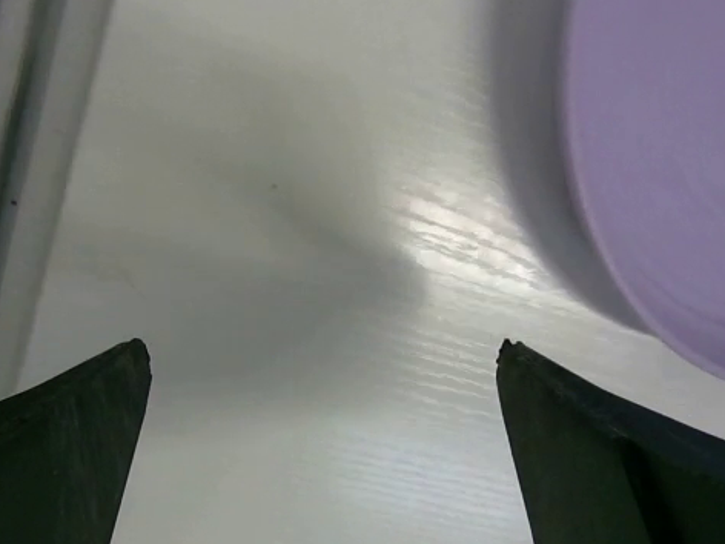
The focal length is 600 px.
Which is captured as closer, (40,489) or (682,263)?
(40,489)

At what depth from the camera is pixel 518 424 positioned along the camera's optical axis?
0.132m

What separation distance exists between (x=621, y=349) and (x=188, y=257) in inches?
5.61

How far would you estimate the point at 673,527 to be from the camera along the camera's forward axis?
0.070 metres

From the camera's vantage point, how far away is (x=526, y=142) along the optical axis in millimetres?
179

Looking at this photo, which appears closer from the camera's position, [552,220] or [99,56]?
[99,56]

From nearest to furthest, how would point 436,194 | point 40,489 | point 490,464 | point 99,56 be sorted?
1. point 40,489
2. point 99,56
3. point 436,194
4. point 490,464

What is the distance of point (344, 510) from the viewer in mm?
200

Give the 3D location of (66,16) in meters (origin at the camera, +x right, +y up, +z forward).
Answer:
(-0.076, 0.066, 0.153)

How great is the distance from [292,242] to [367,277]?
0.081 ft

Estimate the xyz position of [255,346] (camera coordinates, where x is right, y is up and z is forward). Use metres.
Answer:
(-0.032, -0.022, 0.180)

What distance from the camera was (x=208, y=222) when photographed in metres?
0.169

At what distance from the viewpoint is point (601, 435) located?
90 millimetres

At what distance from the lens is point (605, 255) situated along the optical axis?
7.19 inches

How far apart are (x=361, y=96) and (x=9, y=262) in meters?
0.109

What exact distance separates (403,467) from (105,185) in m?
0.127

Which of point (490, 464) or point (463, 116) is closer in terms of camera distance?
point (463, 116)

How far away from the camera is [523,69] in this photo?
6.84 inches

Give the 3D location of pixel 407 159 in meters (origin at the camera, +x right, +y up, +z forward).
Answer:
(0.013, 0.032, 0.174)

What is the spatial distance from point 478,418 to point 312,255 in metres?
0.079

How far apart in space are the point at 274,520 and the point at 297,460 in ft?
0.076

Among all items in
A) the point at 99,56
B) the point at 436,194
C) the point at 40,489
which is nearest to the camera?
the point at 40,489

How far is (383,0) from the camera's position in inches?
6.41
